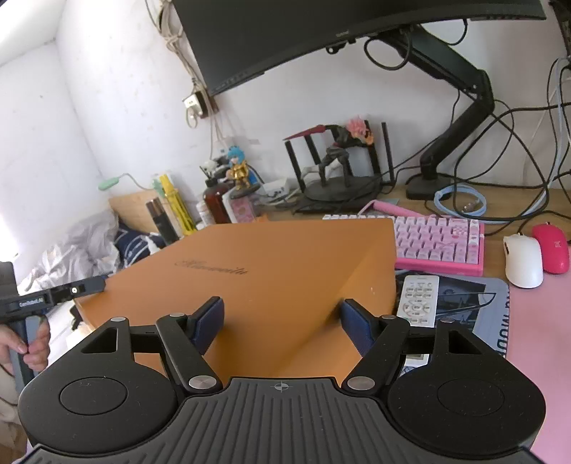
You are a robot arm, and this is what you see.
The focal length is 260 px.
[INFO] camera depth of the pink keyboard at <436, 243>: 36.2 cm
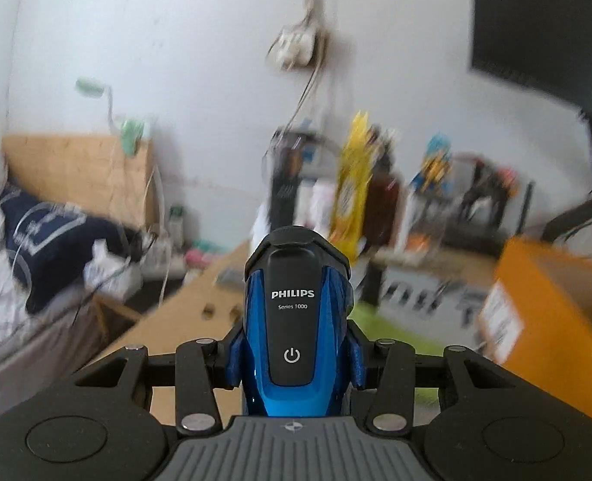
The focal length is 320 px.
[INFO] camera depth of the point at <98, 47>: 92.2 cm
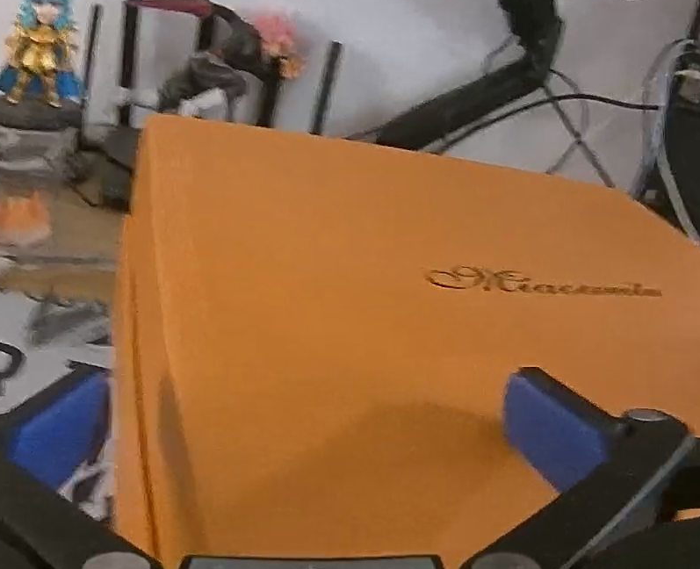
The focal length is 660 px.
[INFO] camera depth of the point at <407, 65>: 73.6 cm
